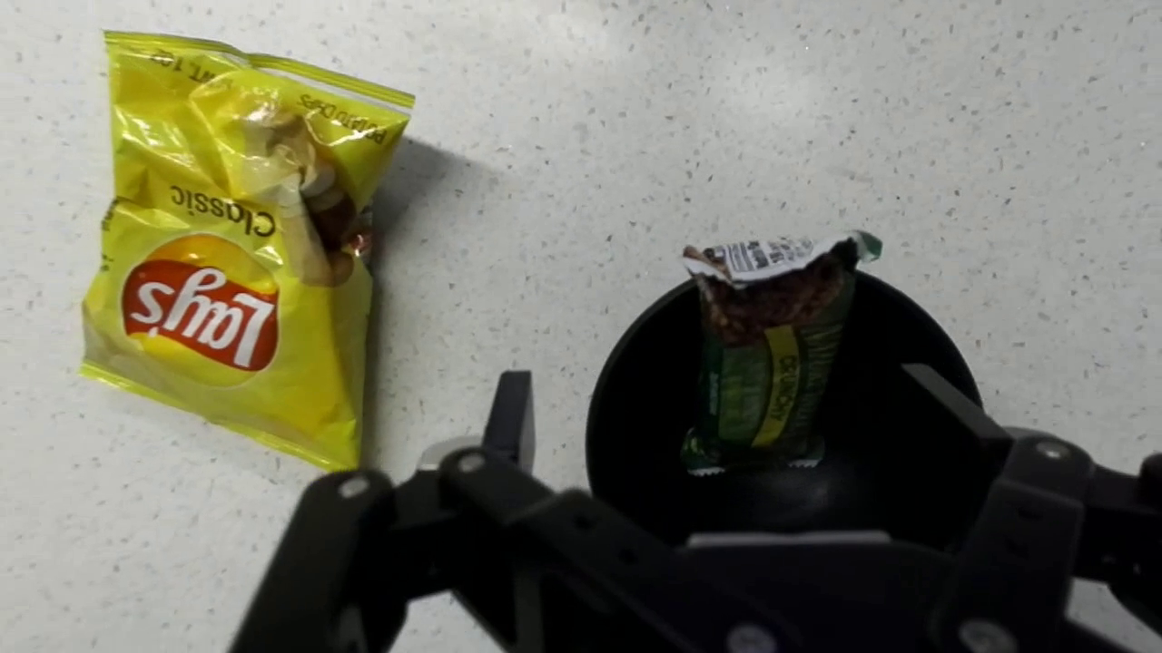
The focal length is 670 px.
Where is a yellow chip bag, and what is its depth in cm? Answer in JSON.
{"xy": [256, 137], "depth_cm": 24.0}
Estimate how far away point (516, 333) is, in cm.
27.5
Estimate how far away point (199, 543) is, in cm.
29.8
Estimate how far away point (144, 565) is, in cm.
30.1
